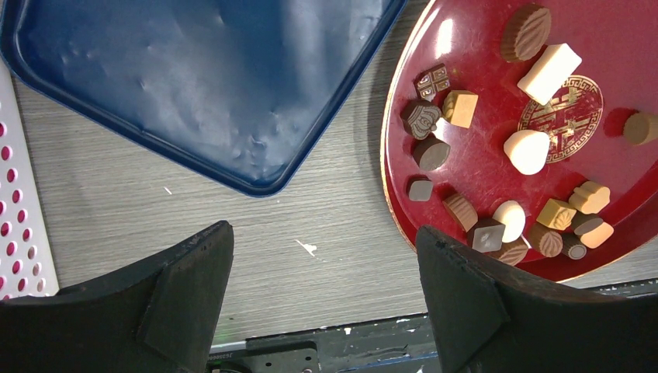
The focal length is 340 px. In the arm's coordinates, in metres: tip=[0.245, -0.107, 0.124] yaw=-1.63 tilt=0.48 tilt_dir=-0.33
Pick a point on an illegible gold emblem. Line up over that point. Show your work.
Illegible gold emblem: pixel (567, 118)
Going straight down, the gripper lands at: (305, 156)
Error right in the picture ≈ 0.207 m
Error up in the picture ≈ 0.021 m
Picture right, in the arm's axes = (cos(yaw), sin(yaw)) = (cos(-1.63), sin(-1.63)) = (-0.059, -0.998)
Picture up, in the arm's axes = (-sin(yaw), cos(yaw)) = (0.998, -0.059)
Move = error right · picture right + error up · picture up = 0.207 · (-0.059, -0.998) + 0.021 · (0.998, -0.059) = (0.009, -0.208) m
Goal = tip + move = (0.245, -0.107) + (0.009, -0.208) = (0.254, -0.315) m
Distance to move = √(0.009² + (-0.208)²) = 0.208 m
Already lined up (within 0.02 m)? 0.208 ≥ 0.02, so no
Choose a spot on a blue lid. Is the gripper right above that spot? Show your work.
Blue lid: pixel (218, 79)
Going straight down, the gripper lands at: (305, 156)
Error right in the picture ≈ -0.055 m
Error up in the picture ≈ 0.054 m
Picture right, in the arm's axes = (cos(yaw), sin(yaw)) = (cos(-1.63), sin(-1.63)) = (-0.059, -0.998)
Picture up, in the arm's axes = (-sin(yaw), cos(yaw)) = (0.998, -0.059)
Move = error right · picture right + error up · picture up = -0.055 · (-0.059, -0.998) + 0.054 · (0.998, -0.059) = (0.057, 0.052) m
Goal = tip + move = (0.245, -0.107) + (0.057, 0.052) = (0.302, -0.055) m
Distance to move = √(0.057² + 0.052²) = 0.077 m
Lined up (within 0.02 m)? 0.077 ≥ 0.02, so no
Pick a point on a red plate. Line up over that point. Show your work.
Red plate: pixel (606, 27)
Going straight down, the gripper lands at: (305, 156)
Error right in the picture ≈ 0.214 m
Error up in the picture ≈ 0.086 m
Picture right, in the arm's axes = (cos(yaw), sin(yaw)) = (cos(-1.63), sin(-1.63)) = (-0.059, -0.998)
Picture up, in the arm's axes = (-sin(yaw), cos(yaw)) = (0.998, -0.059)
Move = error right · picture right + error up · picture up = 0.214 · (-0.059, -0.998) + 0.086 · (0.998, -0.059) = (0.073, -0.219) m
Goal = tip + move = (0.245, -0.107) + (0.073, -0.219) = (0.318, -0.326) m
Distance to move = √(0.073² + (-0.219)²) = 0.231 m
Already lined up (within 0.02 m)? 0.231 ≥ 0.02, so no
